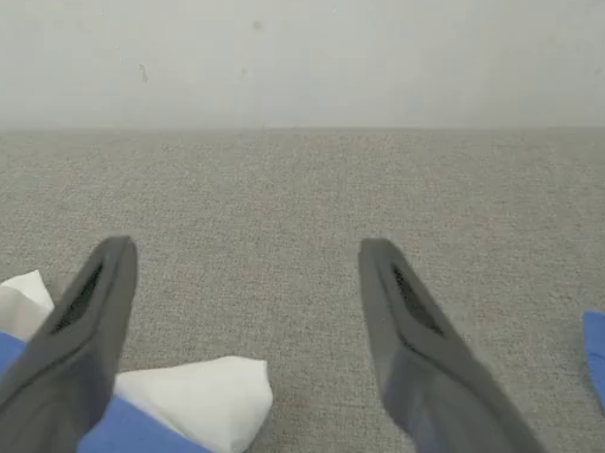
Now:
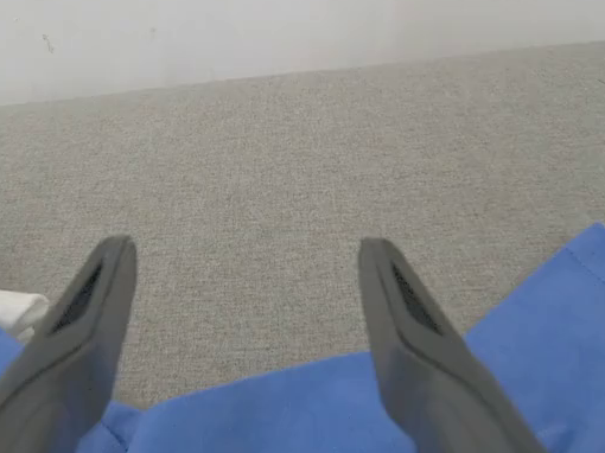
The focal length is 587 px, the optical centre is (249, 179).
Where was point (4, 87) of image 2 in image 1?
[95, 108]
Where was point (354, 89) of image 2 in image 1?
[443, 153]
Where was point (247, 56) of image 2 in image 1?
[330, 104]
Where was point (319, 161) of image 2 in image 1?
[411, 224]
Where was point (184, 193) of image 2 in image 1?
[280, 241]
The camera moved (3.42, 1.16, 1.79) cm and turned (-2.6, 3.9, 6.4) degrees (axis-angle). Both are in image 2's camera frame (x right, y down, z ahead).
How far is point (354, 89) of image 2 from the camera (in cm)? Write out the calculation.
Match in image 1: (443, 153)
Lens distortion: small
Without the rotation = (443, 153) rotated by (2.6, -3.9, -6.4) degrees = (395, 108)
Disparity in x = 395 - 354 = 41 px
Pixels from centre = 395 - 249 = 146 px
Depth = (focal length * move right - pixels from centre * move ahead) / disparity = (587 * 3.42 - 146 * 1.79) / 41 = (2007.54 - 261.34) / 41 = 1746.2 / 41 = 42.6 cm
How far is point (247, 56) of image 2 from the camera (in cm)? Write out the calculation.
Match in image 1: (330, 104)
Lens distortion: small
Without the rotation = (330, 104) rotated by (2.6, -3.9, -6.4) degrees = (280, 71)
Disparity in x = 280 - 247 = 33 px
Pixels from centre = 280 - 249 = 31 px
Depth = (focal length * move right - pixels from centre * move ahead) / disparity = (587 * 3.42 - 31 * 1.79) / 33 = (2007.54 - 55.49) / 33 = 1952.05 / 33 = 59.2 cm
